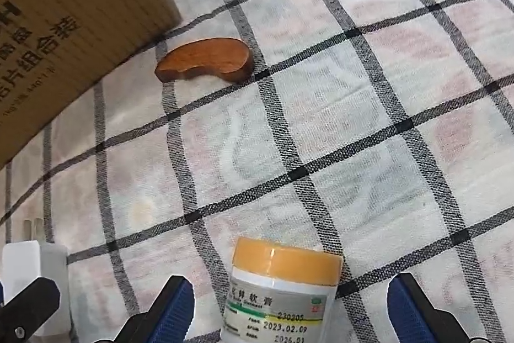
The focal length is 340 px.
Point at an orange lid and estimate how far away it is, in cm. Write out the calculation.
Location: (255, 255)
Endpoints: (233, 252), (340, 273)
Apparent size = sqrt((340 - 233)**2 + (273 - 252)**2) = 109 px
Real size ~ 3.7 cm
Depth = focal length * real size / apparent size = 340 * 3.7 / 109 = 11.5 cm
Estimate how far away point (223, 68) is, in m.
0.159
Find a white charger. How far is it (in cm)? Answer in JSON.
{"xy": [34, 258], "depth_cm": 14.5}
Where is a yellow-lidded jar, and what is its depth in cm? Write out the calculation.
Location: (282, 293)
Endpoints: (229, 293), (331, 313)
Apparent size = sqrt((331 - 229)**2 + (313 - 293)**2) = 104 px
Real size ~ 3.5 cm
Depth = focal length * real size / apparent size = 340 * 3.5 / 104 = 11.4 cm
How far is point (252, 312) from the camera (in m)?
0.105
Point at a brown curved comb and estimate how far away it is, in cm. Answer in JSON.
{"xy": [227, 58], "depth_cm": 16.0}
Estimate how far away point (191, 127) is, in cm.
16.7
